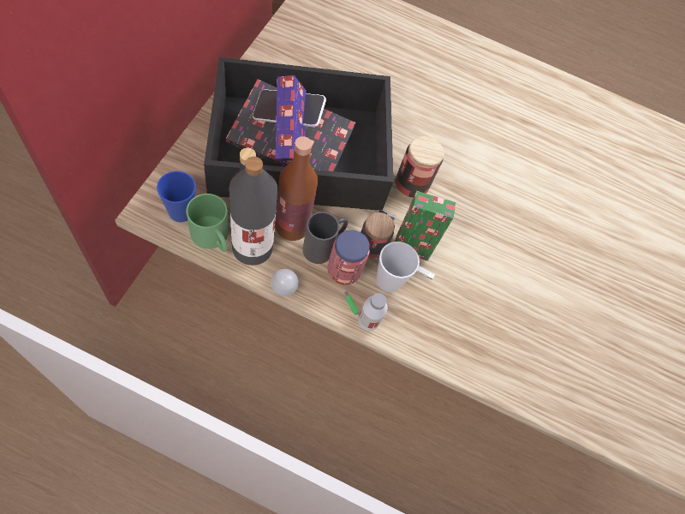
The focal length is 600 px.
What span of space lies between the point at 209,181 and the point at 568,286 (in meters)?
0.84

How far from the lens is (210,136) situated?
1.27m

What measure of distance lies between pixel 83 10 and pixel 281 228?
0.55m

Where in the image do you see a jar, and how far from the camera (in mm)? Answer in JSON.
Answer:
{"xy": [378, 232], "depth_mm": 1255}

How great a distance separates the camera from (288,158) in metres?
1.25

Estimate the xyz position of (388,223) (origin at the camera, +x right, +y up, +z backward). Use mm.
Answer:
(97, 72, -1269)

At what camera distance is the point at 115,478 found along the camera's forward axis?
1.64 meters

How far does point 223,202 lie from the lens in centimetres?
124.0

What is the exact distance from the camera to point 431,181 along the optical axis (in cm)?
137.5

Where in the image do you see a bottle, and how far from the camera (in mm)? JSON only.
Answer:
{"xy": [253, 212], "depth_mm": 1091}

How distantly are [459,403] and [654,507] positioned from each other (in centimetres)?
65.5

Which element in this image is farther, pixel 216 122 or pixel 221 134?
pixel 221 134

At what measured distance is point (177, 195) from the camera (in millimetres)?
1309

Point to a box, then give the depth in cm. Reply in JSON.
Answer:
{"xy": [288, 116], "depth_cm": 125.1}

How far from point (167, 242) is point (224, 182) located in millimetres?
176

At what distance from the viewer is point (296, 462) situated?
93.4cm

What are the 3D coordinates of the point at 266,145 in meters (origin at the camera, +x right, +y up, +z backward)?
(-0.170, 0.250, -1.344)

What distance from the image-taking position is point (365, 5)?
169.3cm

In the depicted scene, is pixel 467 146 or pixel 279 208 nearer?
pixel 279 208

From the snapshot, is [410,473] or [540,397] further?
[410,473]
